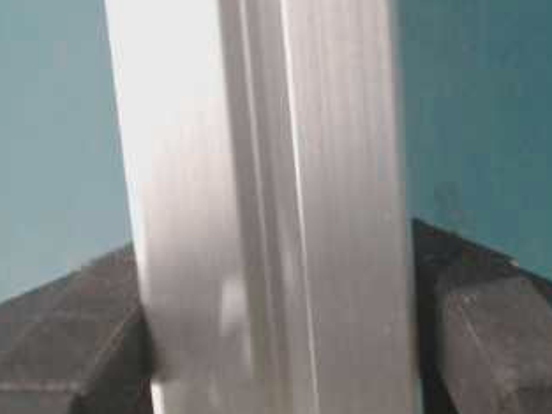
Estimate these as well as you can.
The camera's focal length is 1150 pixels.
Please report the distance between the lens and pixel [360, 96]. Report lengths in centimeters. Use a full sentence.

Pixel [360, 96] appears at a camera distance of 11.5 centimeters.

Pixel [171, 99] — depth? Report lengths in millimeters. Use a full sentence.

From where the picture was taken, pixel [171, 99] is about 115 millimeters away.

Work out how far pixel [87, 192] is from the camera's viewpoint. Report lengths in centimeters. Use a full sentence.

In this image, the depth of pixel [87, 192] is roughly 27.7 centimeters.

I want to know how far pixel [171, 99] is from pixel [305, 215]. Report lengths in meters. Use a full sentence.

The distance separating pixel [171, 99] and pixel [305, 215] is roughly 0.018 meters.

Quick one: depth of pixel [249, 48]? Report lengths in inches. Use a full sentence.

Seen from the camera, pixel [249, 48] lies at a depth of 4.5 inches.

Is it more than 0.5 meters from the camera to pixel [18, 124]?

no

